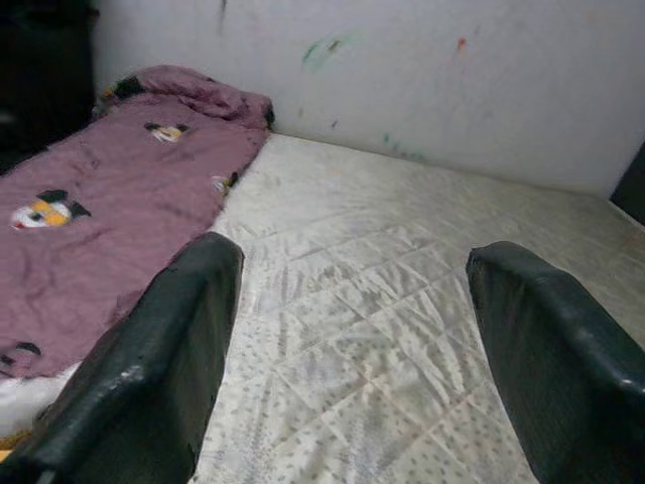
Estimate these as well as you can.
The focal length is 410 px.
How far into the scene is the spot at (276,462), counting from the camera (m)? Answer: 0.456 m.
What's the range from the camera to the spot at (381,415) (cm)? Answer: 53.2 cm.
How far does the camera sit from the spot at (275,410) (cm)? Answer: 50.9 cm.
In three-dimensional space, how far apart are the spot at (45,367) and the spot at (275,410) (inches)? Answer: 10.8 in.
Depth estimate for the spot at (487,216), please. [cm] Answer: 116.0 cm.
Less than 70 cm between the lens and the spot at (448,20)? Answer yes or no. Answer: No.
